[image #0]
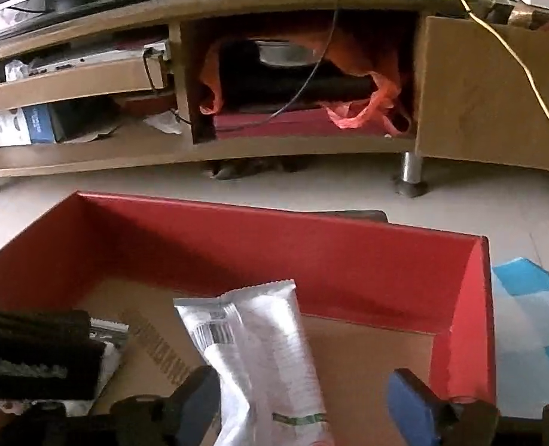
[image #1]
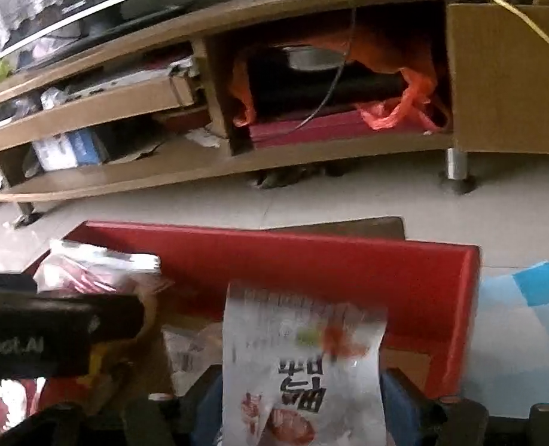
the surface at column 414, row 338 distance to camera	23 cm
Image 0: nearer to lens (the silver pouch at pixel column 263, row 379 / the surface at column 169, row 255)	the silver pouch at pixel column 263, row 379
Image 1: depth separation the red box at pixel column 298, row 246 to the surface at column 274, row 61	53 cm
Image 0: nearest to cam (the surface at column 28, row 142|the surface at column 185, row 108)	the surface at column 185, row 108
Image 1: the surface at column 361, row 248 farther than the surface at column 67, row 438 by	15 cm
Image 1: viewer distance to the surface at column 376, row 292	23 cm
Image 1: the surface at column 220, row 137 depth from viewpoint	80 cm
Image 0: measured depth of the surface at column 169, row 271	30 cm
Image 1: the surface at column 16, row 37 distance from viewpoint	98 cm
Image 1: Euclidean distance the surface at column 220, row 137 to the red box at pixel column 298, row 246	60 cm
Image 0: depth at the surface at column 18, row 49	72 cm
